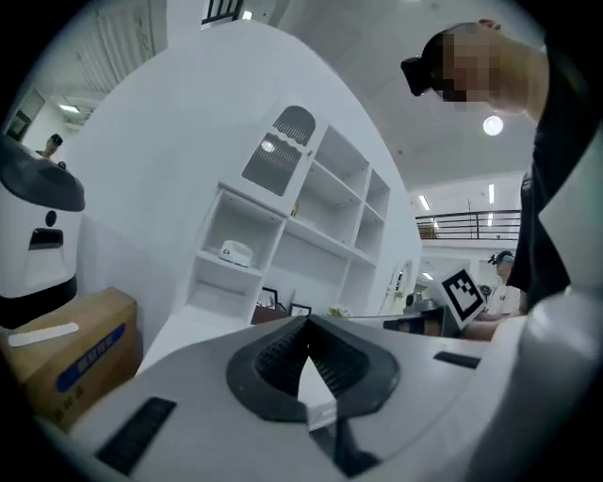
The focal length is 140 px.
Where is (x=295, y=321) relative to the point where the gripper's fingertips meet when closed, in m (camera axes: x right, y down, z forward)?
(-0.014, 0.005, -0.012)

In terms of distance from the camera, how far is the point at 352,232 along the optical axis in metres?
0.79

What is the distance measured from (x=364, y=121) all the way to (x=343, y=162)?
963 millimetres

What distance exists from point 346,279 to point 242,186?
3.139 ft

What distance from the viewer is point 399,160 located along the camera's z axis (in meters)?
4.00

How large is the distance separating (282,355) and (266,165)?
0.60 m

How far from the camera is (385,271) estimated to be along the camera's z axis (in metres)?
1.36

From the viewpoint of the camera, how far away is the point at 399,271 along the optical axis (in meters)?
1.50

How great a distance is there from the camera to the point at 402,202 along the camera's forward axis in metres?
1.60

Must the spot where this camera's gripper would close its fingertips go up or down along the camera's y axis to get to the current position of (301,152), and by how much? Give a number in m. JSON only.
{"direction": "up", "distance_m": 0.465}

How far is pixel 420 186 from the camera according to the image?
4.38 metres

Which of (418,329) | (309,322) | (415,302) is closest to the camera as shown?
(309,322)

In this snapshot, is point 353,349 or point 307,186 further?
point 307,186

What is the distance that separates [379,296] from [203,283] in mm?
1496

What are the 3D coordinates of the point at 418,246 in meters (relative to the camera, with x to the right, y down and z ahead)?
(1.824, 0.057, 1.901)

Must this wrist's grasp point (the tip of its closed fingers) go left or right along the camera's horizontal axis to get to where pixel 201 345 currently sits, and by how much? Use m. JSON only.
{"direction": "left", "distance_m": 0.063}

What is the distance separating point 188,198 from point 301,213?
0.63 meters

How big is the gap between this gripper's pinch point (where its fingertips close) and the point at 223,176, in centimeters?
52.9

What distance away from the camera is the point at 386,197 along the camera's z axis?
3.239 feet

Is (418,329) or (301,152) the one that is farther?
(301,152)

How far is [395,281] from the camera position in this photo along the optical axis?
1417 mm

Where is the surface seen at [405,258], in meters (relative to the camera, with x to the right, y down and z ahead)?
(1.330, 0.208, 1.625)

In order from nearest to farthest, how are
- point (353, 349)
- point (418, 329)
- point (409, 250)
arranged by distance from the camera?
point (353, 349) < point (418, 329) < point (409, 250)

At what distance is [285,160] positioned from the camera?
558 mm

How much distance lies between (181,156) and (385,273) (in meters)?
1.88

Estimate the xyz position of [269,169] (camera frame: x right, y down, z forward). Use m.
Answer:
(-0.137, -0.294, 0.528)

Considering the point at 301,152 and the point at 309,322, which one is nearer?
the point at 309,322
